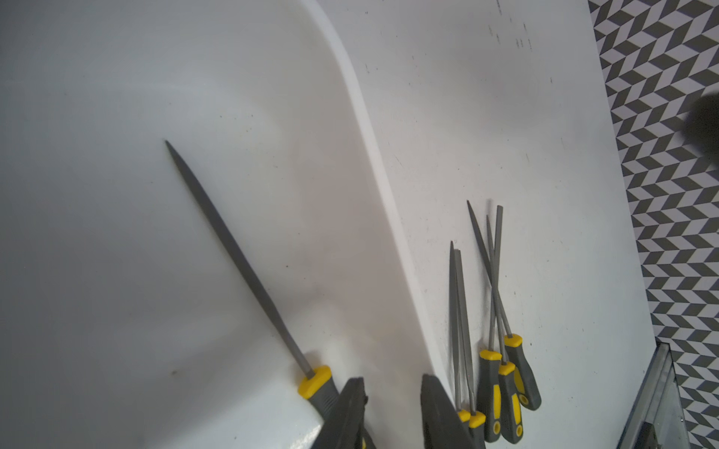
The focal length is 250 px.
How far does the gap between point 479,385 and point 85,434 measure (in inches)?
9.12

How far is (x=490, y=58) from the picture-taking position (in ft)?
0.905

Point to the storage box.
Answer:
(374, 156)

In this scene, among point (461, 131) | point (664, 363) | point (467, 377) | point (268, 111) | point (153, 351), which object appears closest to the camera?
point (153, 351)

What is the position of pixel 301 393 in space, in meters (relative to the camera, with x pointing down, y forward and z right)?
(0.076, 0.128, -0.037)

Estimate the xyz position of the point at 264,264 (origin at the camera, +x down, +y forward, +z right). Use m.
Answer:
(0.015, 0.129, -0.056)

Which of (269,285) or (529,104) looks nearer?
(269,285)

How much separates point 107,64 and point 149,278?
0.082 metres

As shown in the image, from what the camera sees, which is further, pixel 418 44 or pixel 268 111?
pixel 418 44

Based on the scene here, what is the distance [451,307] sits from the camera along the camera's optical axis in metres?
0.202

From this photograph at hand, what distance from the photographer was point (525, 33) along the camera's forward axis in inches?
12.92

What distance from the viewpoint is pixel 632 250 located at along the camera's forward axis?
1.581 feet

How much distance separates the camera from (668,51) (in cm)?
43.8

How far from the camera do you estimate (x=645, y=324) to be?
472 millimetres

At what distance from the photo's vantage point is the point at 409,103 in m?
0.201

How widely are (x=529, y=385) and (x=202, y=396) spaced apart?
248 millimetres

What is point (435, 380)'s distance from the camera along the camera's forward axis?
0.280 feet

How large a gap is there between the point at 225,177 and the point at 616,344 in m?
0.551
